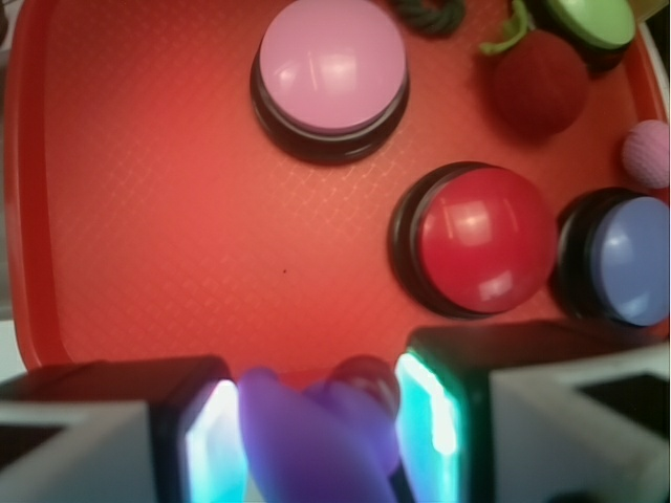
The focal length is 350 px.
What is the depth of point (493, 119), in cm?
19.7
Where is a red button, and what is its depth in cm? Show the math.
Pixel: (485, 233)
Edge pixels: (450, 181), (522, 301)
Apparent size = √((522 − 450)² + (301 − 181)²) = 140 px
True size ≈ 7.1 cm
Distance from the camera = focal length × true size ÷ apparent size = 350 × 7.1 ÷ 140 = 17.8 cm
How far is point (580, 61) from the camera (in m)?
0.159
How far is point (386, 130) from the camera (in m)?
0.180
